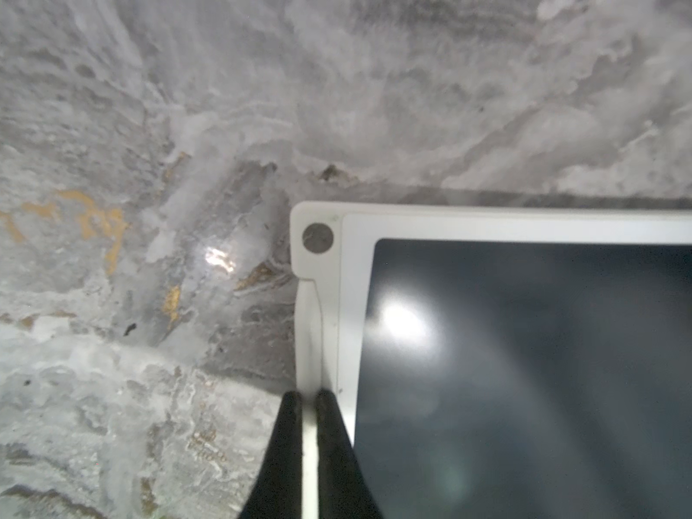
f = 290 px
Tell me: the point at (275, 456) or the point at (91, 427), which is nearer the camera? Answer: the point at (275, 456)
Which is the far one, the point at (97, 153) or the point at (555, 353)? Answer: the point at (555, 353)
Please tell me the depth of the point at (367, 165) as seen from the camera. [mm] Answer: about 65mm
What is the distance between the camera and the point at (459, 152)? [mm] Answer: about 67mm
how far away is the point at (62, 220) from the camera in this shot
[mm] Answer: about 63mm
